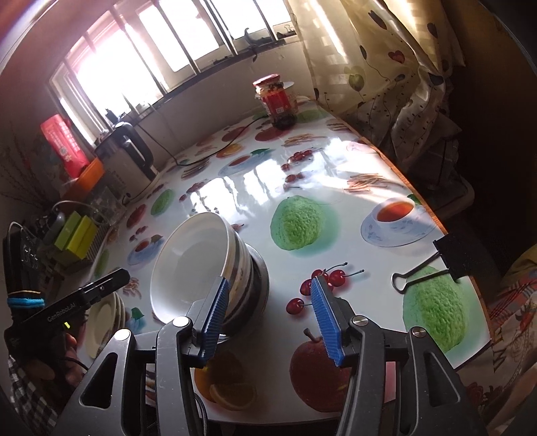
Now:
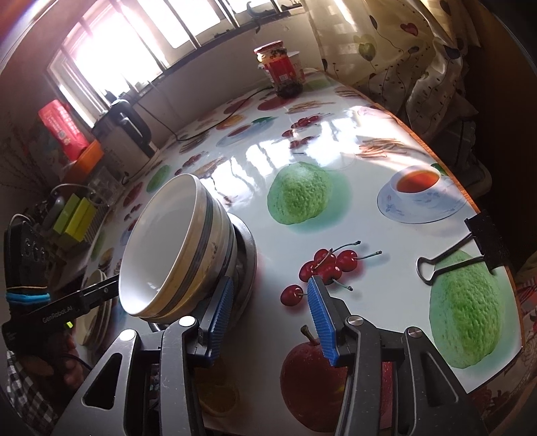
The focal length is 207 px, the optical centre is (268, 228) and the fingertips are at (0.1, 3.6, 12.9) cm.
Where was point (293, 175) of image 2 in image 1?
[292, 208]
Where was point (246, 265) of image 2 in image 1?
[260, 284]
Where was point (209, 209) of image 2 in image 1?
[237, 242]
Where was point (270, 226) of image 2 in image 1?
[275, 252]
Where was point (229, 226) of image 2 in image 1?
[248, 254]
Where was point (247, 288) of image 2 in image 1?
[263, 302]
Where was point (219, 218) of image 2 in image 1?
[242, 248]
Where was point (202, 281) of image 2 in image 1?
[232, 297]
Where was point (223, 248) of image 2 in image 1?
[246, 271]
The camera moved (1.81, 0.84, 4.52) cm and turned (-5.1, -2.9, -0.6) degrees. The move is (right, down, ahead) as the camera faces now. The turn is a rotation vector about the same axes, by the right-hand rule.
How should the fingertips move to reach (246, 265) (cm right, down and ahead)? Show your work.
Match in image 1: (260, 284)
Lens distortion: small
Corrected for the turn = (260, 284) rotated by (5.1, 2.9, 0.6) degrees = (270, 265)
Parallax in x = 270 - 246 = 24 px
Pixels from centre = 270 - 268 = 2 px
Depth = (focal length × move right - pixels from centre × move ahead) / parallax = (207 × 1.81 - 2 × 4.52) / 24 = (374.67 - 9.04) / 24 = 365.63 / 24 = 15.2 cm
Right of the camera = (x - centre x) × depth / focal length = (246 - 268) × 15.2 / 207 = -1.6 cm
Down from the camera = (y - centre y) × depth / focal length = (265 - 228) × 15.2 / 207 = 2.7 cm
Offset = (right, down, depth) - fingertips = (-1.6, 2.7, 15.2) - (0.1, 3.6, 12.9) = (-1.7, -0.9, 2.3) cm
Between the fingers? no
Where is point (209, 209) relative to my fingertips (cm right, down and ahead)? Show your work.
Match in image 1: (237, 242)
Lens distortion: small
Corrected for the turn = (237, 242) rotated by (5.1, 2.9, 0.6) degrees = (248, 223)
Parallax in x = 248 - 209 = 39 px
Pixels from centre = 248 - 268 = -20 px
Depth = (focal length × move right - pixels from centre × move ahead) / parallax = (207 × 1.81 - (-20) × 4.52) / 39 = (374.67 - (-90.4)) / 39 = 465.07 / 39 = 11.9 cm
Right of the camera = (x - centre x) × depth / focal length = (209 - 268) × 11.9 / 207 = -3.4 cm
Down from the camera = (y - centre y) × depth / focal length = (209 - 228) × 11.9 / 207 = -1.1 cm
Offset = (right, down, depth) - fingertips = (-3.4, -1.1, 11.9) - (0.1, 3.6, 12.9) = (-3.5, -4.7, -1.0) cm
Between the fingers? no
